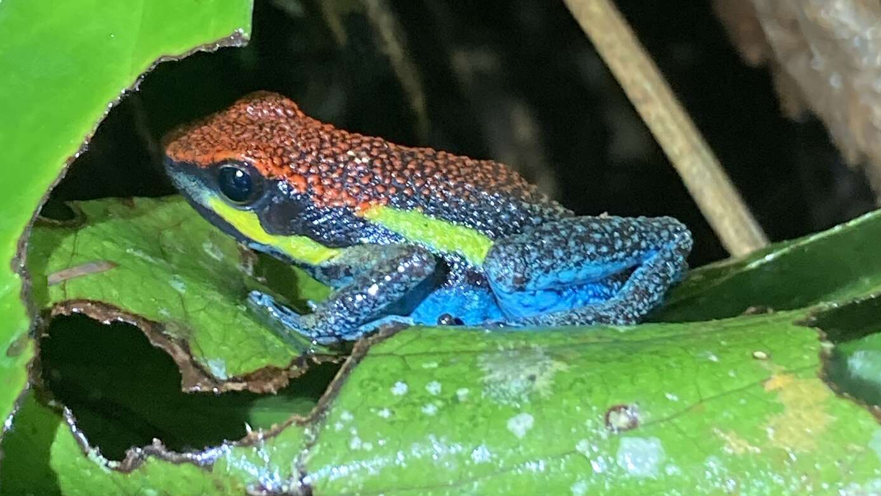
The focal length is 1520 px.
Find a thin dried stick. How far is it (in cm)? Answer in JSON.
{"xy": [603, 18], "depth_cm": 9.5}
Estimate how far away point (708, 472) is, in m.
0.061
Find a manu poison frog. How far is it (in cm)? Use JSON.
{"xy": [412, 229], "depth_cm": 8.7}
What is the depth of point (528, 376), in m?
0.064
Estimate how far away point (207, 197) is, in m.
0.080
